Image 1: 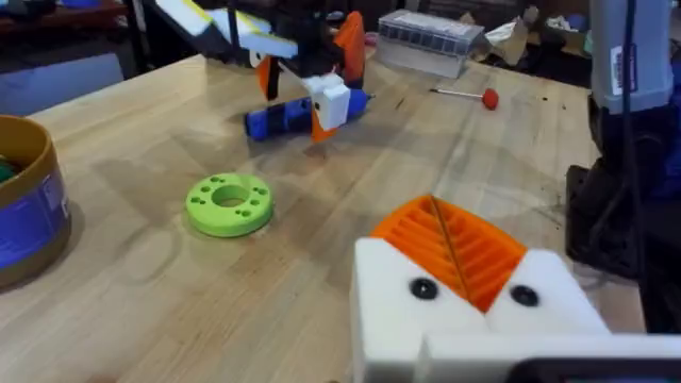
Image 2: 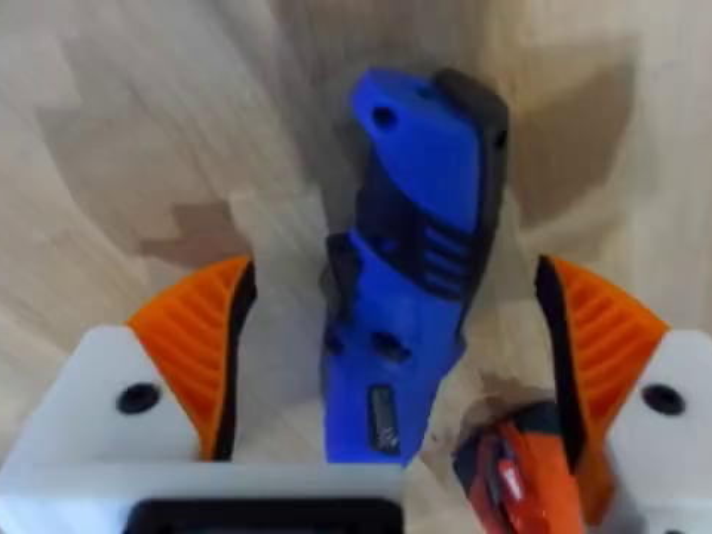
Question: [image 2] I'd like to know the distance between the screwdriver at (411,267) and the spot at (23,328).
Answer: 6.0in.

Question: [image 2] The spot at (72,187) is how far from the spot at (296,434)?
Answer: 6.9in.

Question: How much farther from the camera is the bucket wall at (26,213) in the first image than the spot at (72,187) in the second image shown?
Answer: 4.7in.

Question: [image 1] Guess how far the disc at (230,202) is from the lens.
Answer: 16.9in.

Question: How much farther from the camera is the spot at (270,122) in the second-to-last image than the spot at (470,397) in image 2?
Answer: 9.4in.

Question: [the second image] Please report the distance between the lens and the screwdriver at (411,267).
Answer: 7.1in.

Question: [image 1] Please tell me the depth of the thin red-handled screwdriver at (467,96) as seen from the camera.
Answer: 29.1in.

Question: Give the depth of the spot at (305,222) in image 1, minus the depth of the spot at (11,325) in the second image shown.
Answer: 7.9in.

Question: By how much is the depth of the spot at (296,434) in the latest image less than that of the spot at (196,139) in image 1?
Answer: 9.2in.

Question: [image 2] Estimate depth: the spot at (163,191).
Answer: 7.2in.

